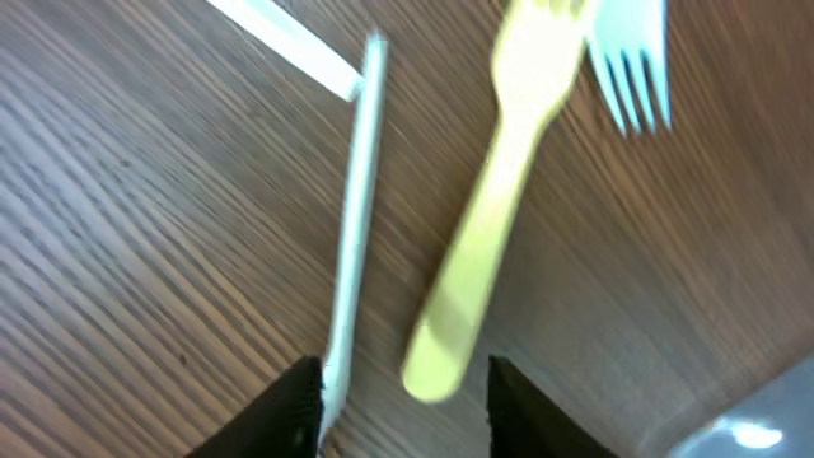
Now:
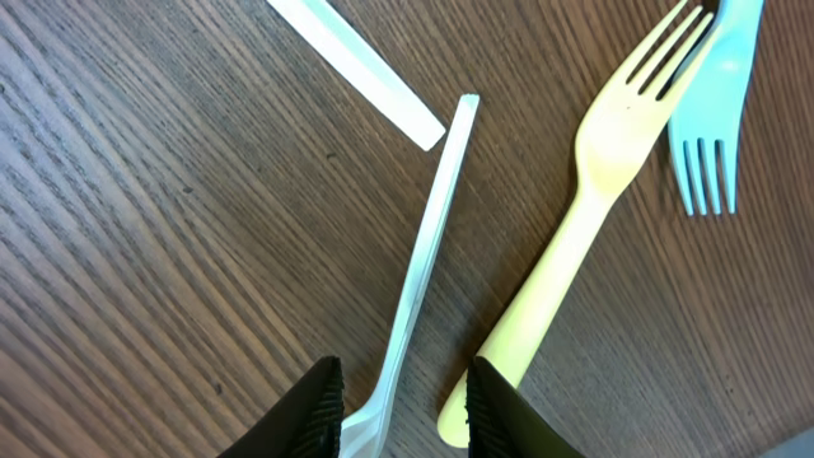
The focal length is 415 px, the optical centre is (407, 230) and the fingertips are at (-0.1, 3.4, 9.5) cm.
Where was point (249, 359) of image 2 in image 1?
[207, 326]
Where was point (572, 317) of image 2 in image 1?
[527, 257]
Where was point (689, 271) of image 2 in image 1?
[645, 197]
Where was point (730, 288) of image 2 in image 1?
[693, 211]
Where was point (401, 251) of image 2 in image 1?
[335, 201]
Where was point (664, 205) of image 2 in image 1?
[603, 129]
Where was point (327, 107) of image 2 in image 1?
[241, 65]
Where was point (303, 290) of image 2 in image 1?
[249, 252]
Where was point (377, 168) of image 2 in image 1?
[299, 121]
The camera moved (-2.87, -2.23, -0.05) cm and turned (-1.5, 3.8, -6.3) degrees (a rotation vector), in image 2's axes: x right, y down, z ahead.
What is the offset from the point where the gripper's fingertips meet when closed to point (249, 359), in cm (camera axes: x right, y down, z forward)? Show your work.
In image 1: (207, 326)
Lens distortion: small
With the camera's turn undone = (207, 326) rotated by (1.5, -3.8, 6.3) degrees = (164, 293)
Parallax in x = 164 - 249 = -85 px
Pixels from centre = 164 - 407 = -243 px
Depth = (focal length · move right - pixels from centre · move ahead) / parallax = (415 · (-2.87) - (-243) · (-0.05)) / (-85) = (-1191.05 - 12.15) / (-85) = -1203.2 / (-85) = 14.2 cm
Right of the camera = (x - centre x) · depth / focal length = (249 - 407) · 14.2 / 415 = -5.4 cm
Down from the camera = (y - centre y) · depth / focal length = (359 - 230) · 14.2 / 415 = 4.4 cm
Offset = (right, down, depth) - fingertips = (-5.4, 4.4, 14.2) - (-0.1, 3.4, 9.5) = (-5.3, 1.0, 4.7) cm
Between the fingers? no
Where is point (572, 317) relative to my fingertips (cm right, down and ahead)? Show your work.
In image 1: (527, 257)
Lens distortion: small
With the camera's turn undone = (527, 257) rotated by (1.5, -3.8, 6.3) degrees = (495, 257)
Parallax in x = 495 - 572 = -77 px
Pixels from centre = 495 - 407 = 88 px
Depth = (focal length · move right - pixels from centre · move ahead) / parallax = (415 · (-2.87) - 88 · (-0.05)) / (-77) = (-1191.05 - (-4.4)) / (-77) = -1186.65 / (-77) = 15.4 cm
Right of the camera = (x - centre x) · depth / focal length = (572 - 407) · 15.4 / 415 = 6.1 cm
Down from the camera = (y - centre y) · depth / focal length = (317 - 230) · 15.4 / 415 = 3.2 cm
Offset = (right, down, depth) - fingertips = (6.1, 3.2, 15.4) - (-0.1, 3.4, 9.5) = (6.2, -0.2, 5.9) cm
Between the fingers? no
